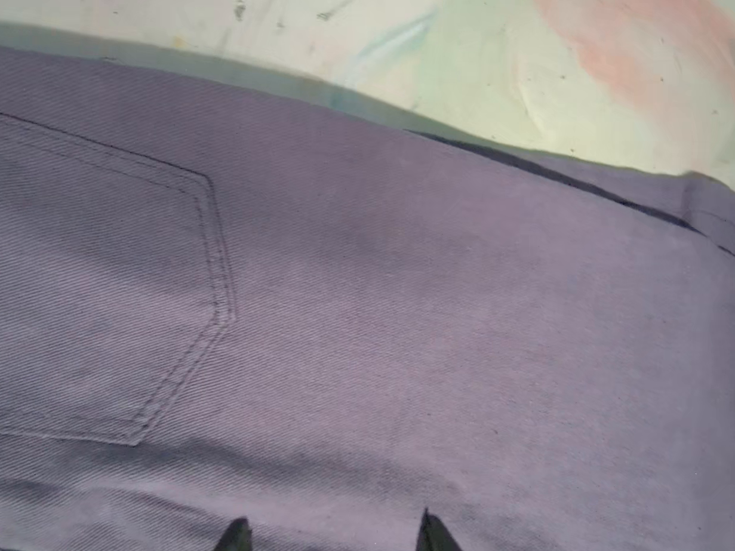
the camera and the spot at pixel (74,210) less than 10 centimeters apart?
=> No
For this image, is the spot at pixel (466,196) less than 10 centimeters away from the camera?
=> No
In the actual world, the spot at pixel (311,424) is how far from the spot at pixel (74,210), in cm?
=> About 15 centimeters
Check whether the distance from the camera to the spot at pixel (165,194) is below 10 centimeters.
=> No
